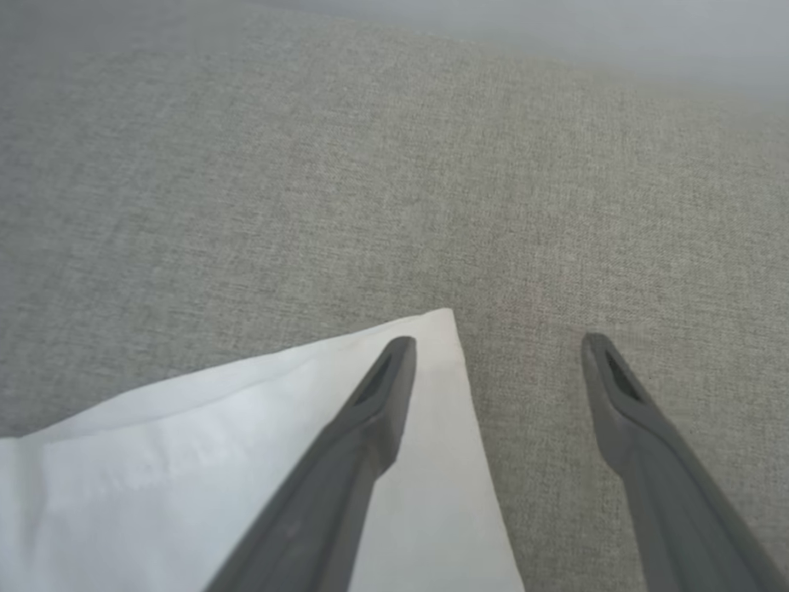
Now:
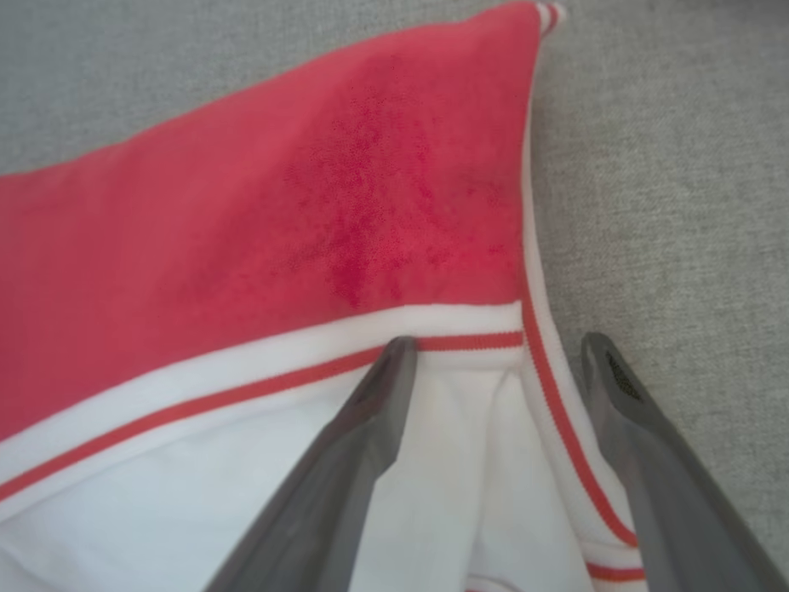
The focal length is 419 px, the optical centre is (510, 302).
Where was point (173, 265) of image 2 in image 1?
out of view
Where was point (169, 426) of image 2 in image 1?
out of view
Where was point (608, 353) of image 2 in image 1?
on the gripper
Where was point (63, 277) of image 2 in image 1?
out of view
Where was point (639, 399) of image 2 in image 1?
on the gripper
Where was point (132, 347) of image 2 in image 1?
out of view
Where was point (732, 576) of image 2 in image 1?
on the gripper
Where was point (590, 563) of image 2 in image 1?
out of view
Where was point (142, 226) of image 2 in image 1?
out of view
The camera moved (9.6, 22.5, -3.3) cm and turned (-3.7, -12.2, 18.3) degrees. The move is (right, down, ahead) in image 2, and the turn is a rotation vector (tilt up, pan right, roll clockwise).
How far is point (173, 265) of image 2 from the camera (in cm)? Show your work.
In image 1: out of view, so can't triangulate
Estimated depth ≈ 10.9 cm
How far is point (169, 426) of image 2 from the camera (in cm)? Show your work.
In image 1: out of view, so can't triangulate
Estimated depth ≈ 11.0 cm
